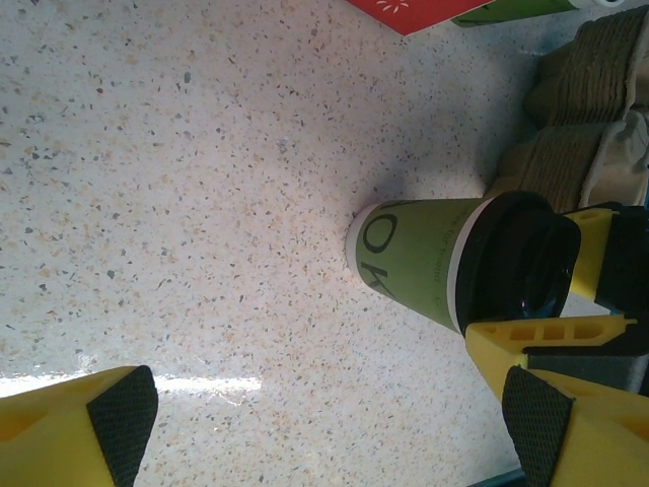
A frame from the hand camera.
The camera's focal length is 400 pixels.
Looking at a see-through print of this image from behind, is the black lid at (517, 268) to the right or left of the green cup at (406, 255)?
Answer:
Left.
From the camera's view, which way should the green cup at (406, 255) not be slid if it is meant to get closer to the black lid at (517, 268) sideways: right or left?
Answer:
Left.
